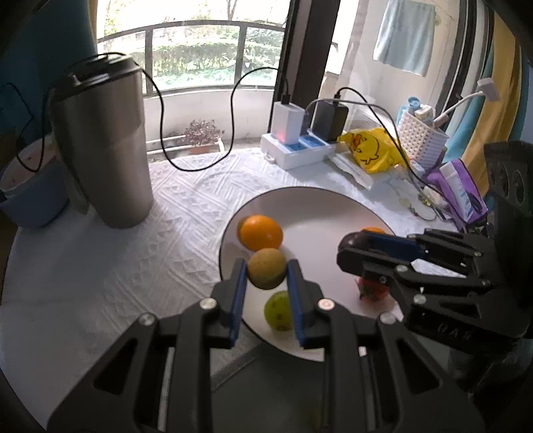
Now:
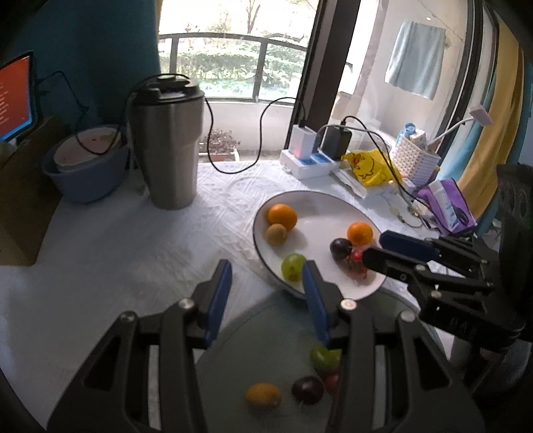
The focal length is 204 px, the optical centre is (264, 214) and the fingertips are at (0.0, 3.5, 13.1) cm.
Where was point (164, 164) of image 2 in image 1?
[96, 172]
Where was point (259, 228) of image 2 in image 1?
[228, 252]
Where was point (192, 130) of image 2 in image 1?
[126, 120]
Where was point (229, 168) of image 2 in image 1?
[197, 163]
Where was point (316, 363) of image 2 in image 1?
out of view
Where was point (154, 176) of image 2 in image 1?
[91, 189]
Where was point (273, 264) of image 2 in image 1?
[251, 311]
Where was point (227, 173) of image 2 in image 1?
[193, 171]
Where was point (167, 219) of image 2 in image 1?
[119, 242]
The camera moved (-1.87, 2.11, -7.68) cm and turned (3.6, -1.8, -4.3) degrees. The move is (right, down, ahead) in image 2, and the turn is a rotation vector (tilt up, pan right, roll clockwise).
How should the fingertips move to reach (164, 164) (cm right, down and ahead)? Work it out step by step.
In image 1: (96, 172)
Lens distortion: too large to triangulate
Estimated depth ~ 21.0 cm
Right of the camera ~ -11.6 cm
Down from the camera ~ -5.8 cm
From the fingertips = (right, down, depth) - fingertips = (-11.6, -5.8, 21.0) - (0.0, 3.5, 13.1) = (-11.6, -9.3, 7.9) cm
Between the fingers? no
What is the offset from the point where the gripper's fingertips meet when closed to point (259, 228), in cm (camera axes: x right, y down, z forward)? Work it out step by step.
In image 1: (228, 252)
Lens distortion: small
Without the rotation = (228, 252) rotated by (-3.6, 1.8, 4.3) degrees = (231, 263)
Shift in y = 263 - 228 = 35 px
Pixels from centre = 263 - 214 = 49 px
Depth = (focal length * move down - pixels from centre * move ahead) / shift = (204 * 2.11 - 49 * (-7.68)) / 35 = (430.44 - (-376.32)) / 35 = 806.76 / 35 = 23.1 cm
Right of the camera = (x - centre x) * depth / focal length = (259 - 264) * 23.1 / 204 = -0.6 cm
Down from the camera = (y - centre y) * depth / focal length = (228 - 214) * 23.1 / 204 = 1.6 cm
From the fingertips = (right, down, depth) - fingertips = (-0.6, 1.6, 23.1) - (0.0, 3.5, 13.1) = (-0.6, -1.9, 10.0) cm
Between the fingers? no
